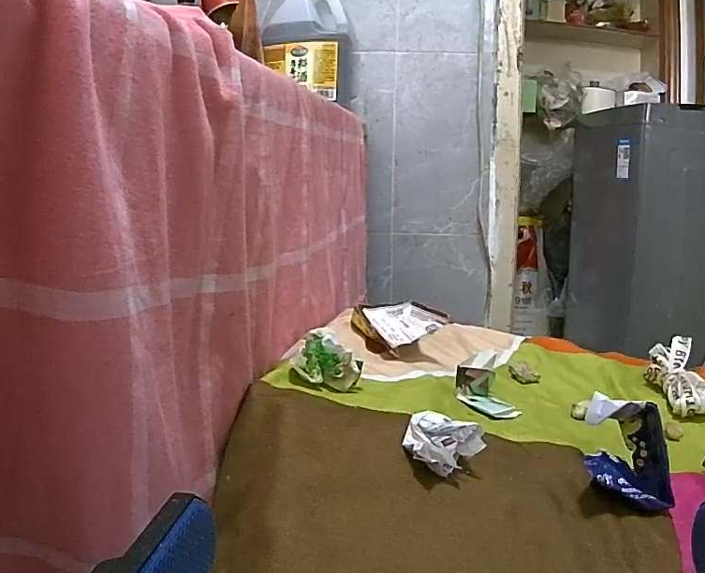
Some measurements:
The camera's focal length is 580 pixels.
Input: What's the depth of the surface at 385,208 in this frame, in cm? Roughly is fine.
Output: about 90 centimeters
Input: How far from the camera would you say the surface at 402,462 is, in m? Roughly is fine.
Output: about 0.30 meters
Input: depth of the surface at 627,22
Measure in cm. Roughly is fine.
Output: about 191 centimeters
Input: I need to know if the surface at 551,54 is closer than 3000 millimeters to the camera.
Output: yes
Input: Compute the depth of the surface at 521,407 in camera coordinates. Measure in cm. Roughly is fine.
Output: about 41 centimeters
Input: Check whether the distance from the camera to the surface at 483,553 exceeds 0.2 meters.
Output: yes
